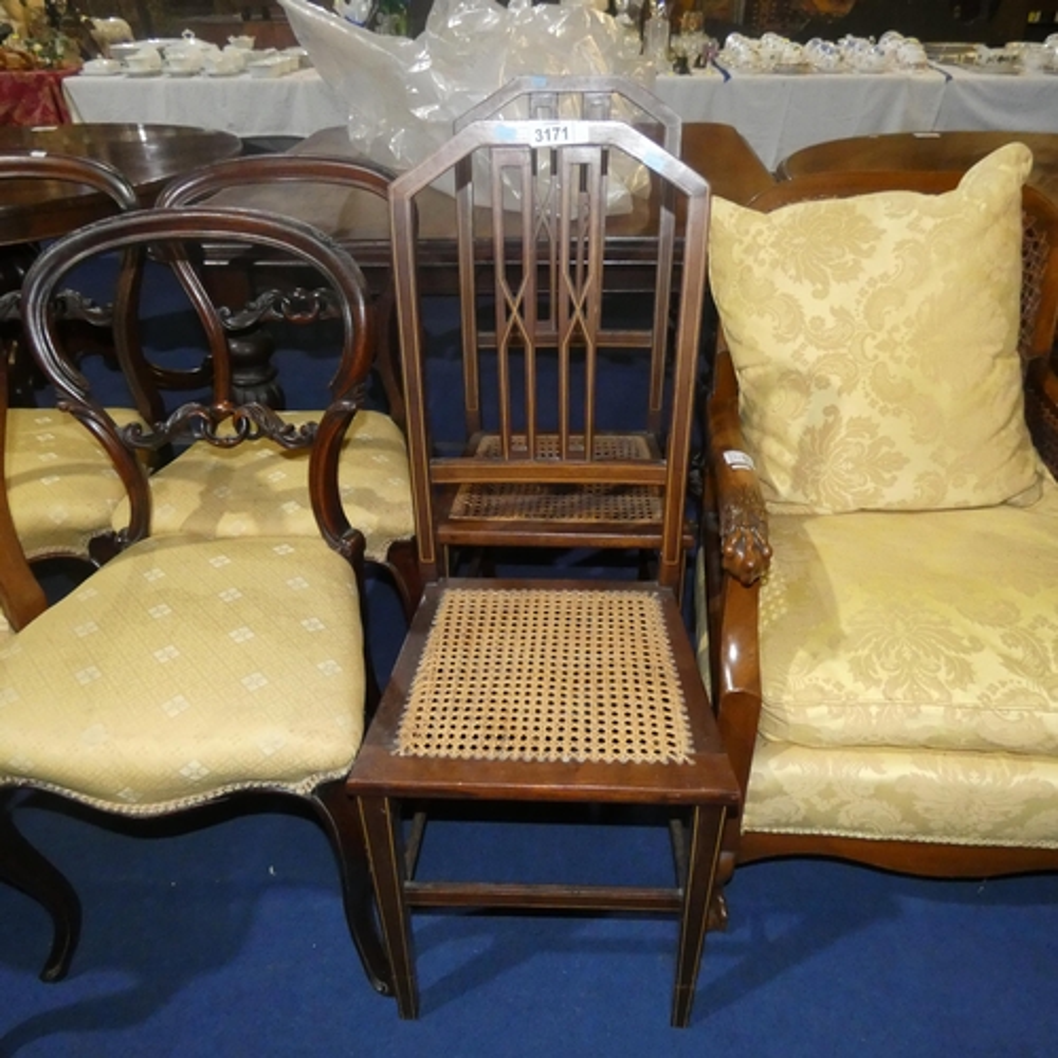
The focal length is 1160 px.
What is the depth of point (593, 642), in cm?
146.8
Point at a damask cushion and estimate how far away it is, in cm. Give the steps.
Position in the image: (883, 343)
Endpoints: (870, 195), (891, 508)
Size in the image = √((891 - 870)² + (508 - 195)²) = 314 px
Physical size ≈ 43.0 cm
Distance = focal length · physical size / size in the image = 1160 · 43.0 / 314 = 158.9 cm
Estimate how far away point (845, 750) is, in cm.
148.2
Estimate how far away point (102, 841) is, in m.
1.747
